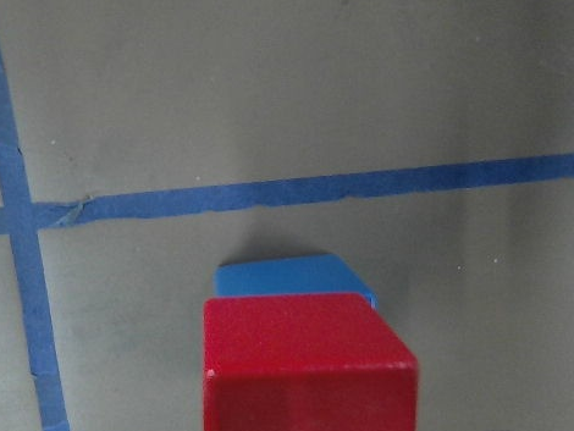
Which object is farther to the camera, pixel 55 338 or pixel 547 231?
pixel 547 231

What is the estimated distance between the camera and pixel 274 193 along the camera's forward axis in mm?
214

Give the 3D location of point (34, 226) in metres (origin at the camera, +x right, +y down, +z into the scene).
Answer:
(-0.091, 0.004, 0.203)

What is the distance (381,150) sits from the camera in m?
0.22

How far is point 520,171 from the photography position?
0.23 meters

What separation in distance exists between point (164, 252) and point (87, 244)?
0.03 m

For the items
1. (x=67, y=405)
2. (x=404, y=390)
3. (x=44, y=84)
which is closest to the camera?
(x=404, y=390)

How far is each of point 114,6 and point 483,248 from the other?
0.540 ft

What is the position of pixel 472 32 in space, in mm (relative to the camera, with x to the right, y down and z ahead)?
(67, -67, 214)

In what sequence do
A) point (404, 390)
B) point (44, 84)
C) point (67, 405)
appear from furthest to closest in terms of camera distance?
point (67, 405)
point (44, 84)
point (404, 390)

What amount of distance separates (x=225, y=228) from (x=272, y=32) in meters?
0.07

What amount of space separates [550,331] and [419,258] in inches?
2.70

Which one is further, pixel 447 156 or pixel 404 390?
pixel 447 156

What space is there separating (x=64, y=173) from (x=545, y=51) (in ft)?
0.60

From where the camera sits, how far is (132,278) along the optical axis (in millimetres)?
212

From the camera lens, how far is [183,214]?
21.0 centimetres

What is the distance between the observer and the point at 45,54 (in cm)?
19.3

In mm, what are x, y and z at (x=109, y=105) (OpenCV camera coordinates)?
(-62, -39, 199)

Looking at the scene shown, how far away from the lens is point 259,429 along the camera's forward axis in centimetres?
12.1

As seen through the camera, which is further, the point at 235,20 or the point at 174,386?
the point at 174,386

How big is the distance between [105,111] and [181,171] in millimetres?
33

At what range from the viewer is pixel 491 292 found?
0.23 meters

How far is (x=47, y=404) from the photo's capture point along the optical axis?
0.22m
